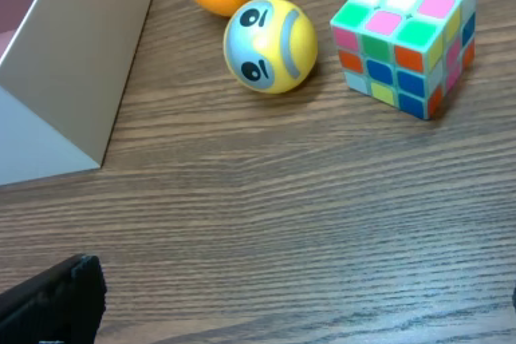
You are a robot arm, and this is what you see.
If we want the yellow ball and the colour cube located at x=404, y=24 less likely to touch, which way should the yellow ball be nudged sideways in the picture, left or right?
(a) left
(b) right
(a) left
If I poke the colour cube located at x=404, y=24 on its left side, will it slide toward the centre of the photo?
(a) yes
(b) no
(b) no
